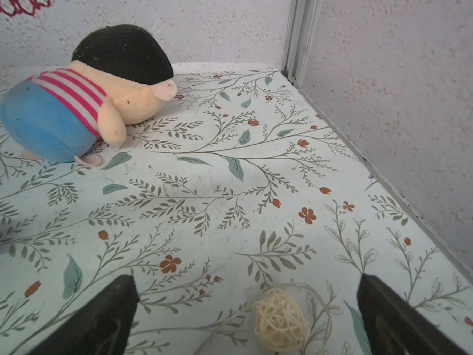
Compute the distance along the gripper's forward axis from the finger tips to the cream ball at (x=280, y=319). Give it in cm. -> 2.1cm ahead.
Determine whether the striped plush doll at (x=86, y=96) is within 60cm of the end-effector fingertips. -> yes
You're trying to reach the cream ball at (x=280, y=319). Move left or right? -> That's right.
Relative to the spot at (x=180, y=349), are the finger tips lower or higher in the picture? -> In the picture, the finger tips appear higher than the spot at (x=180, y=349).
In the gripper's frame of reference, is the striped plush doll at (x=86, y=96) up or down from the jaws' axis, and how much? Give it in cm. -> The gripper should go 3.5cm up.
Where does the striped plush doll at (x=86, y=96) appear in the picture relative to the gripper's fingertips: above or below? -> The striped plush doll at (x=86, y=96) appears above the gripper's fingertips in the picture.
